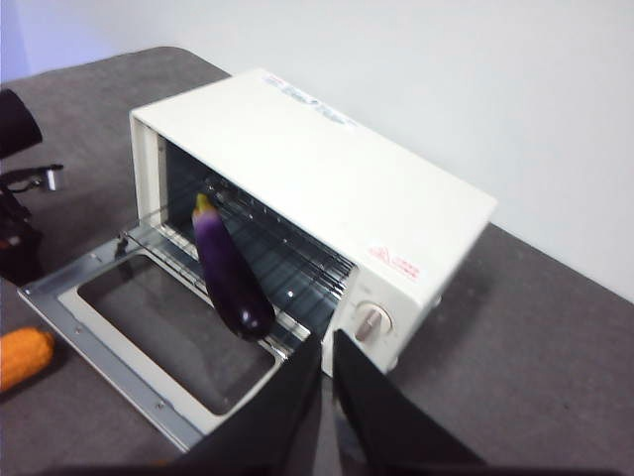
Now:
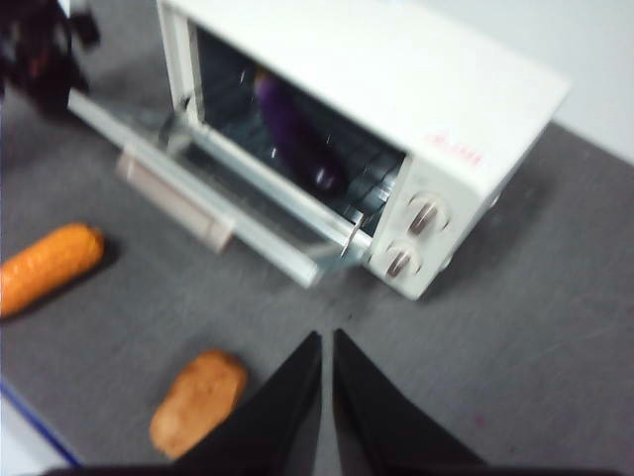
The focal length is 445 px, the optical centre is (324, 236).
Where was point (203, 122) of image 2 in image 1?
[166, 223]
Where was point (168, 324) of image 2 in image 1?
[113, 432]
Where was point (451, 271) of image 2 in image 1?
[400, 369]
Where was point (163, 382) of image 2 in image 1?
out of view
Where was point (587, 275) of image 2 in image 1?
[526, 371]
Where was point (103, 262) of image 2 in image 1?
[51, 366]
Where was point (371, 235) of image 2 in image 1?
[322, 339]
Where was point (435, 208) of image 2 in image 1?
[379, 315]
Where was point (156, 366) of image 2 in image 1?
out of view
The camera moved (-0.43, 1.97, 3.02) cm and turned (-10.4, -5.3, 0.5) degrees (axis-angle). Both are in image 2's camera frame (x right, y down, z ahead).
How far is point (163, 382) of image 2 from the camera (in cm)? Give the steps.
Same point in image 1: out of view, so can't triangulate
Depth by eye ≈ 41.3 cm
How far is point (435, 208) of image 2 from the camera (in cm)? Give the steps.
Same point in image 1: (379, 315)
Lens distortion: small
Corrected for the turn = (379, 315) rotated by (10.4, 5.3, -0.5) degrees = (421, 233)
Disparity in y = 233 - 208 = 25 px
Pixels from centre = 233 - 236 = -3 px
Depth = (focal length · move down - pixels from centre · move ahead) / disparity = (445 · 1.97 - (-3) · 3.02) / 25 = (876.65 - (-9.06)) / 25 = 885.71 / 25 = 35.4 cm
